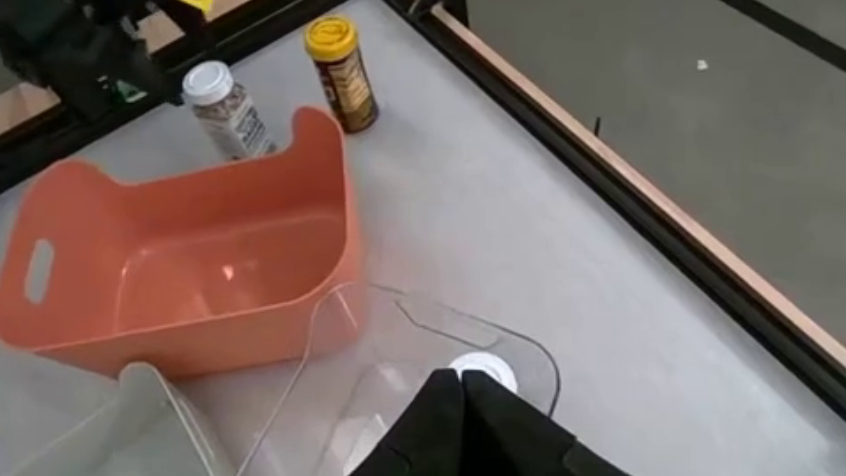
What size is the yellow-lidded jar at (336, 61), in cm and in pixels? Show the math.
True size ≈ 11.2 cm
Opposite edges: (325, 18), (355, 131)
Size in pixels = √((355 − 325)² + (131 − 18)²) = 117 px
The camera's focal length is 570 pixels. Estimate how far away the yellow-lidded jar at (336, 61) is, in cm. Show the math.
Distance from the camera = focal length × true size / size in pixels = 570 × 11.2 / 117 = 54.6 cm
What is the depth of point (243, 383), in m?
0.491
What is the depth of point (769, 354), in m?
0.429
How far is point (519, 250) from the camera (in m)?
0.507
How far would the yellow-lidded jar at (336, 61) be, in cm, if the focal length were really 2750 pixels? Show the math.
Distance from the camera = focal length × true size / size in pixels = 2750 × 11.2 / 117 = 263.2 cm
